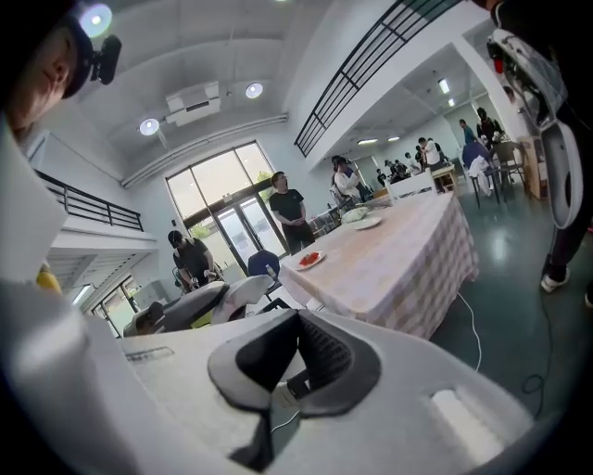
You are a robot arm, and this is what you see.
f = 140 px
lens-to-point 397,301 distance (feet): 0.7
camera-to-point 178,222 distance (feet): 11.1
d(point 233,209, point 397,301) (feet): 15.2
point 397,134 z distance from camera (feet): 12.5
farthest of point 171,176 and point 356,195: point 171,176
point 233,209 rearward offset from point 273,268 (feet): 7.9
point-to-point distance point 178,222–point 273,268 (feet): 12.1
